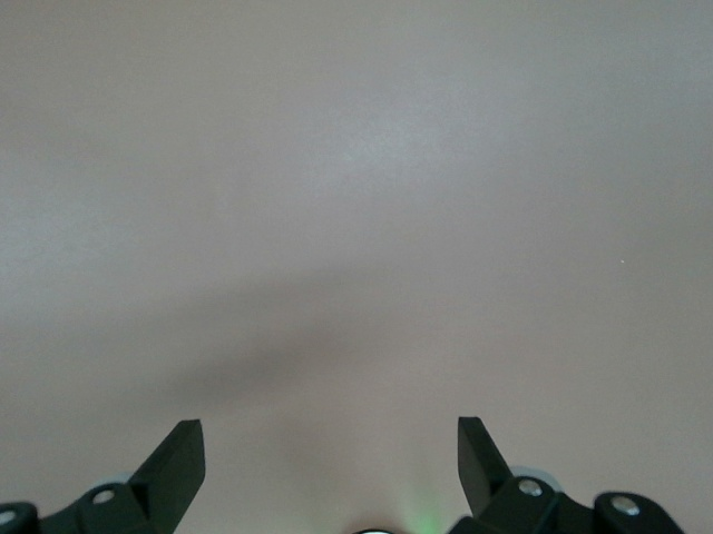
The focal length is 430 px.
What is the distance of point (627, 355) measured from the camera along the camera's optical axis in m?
0.672

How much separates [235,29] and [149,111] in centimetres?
16.4

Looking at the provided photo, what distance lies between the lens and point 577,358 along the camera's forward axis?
67.1 centimetres

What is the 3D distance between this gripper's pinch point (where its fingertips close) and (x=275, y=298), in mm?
491

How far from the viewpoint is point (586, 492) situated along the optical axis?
706 mm

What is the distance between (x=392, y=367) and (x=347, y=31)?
48.9cm

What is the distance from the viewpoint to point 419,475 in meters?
0.693

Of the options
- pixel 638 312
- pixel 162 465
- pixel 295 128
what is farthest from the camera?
pixel 638 312

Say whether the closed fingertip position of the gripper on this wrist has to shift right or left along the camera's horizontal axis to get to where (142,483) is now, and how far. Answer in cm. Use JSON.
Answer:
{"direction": "left", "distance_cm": 4.8}

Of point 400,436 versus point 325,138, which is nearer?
point 325,138

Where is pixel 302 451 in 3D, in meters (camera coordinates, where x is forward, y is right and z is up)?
(0.681, -0.090, -0.289)

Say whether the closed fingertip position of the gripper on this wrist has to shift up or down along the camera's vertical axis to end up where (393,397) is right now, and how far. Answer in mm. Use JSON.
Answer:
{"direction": "down", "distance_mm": 142}

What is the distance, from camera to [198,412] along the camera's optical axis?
0.665m

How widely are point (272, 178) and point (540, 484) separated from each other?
1.868 feet

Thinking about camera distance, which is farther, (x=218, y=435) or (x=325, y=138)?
(x=218, y=435)

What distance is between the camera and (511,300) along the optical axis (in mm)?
653

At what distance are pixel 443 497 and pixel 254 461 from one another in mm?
313

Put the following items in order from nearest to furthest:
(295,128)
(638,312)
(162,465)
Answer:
(162,465)
(295,128)
(638,312)

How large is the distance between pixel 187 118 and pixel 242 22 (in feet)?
0.491

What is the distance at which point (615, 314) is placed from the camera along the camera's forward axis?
26.04 inches

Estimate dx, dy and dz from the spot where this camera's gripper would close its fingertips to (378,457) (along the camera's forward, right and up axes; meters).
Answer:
(0.523, 0.041, -0.243)

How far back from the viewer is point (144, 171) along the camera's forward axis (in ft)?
1.995

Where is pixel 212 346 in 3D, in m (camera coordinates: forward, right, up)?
(0.650, -0.222, -0.118)

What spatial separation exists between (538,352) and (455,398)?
0.488 feet

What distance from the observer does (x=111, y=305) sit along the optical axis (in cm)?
63.6

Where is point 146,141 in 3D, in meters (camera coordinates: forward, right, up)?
(0.602, -0.299, 0.179)

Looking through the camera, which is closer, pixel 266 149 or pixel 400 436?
pixel 266 149
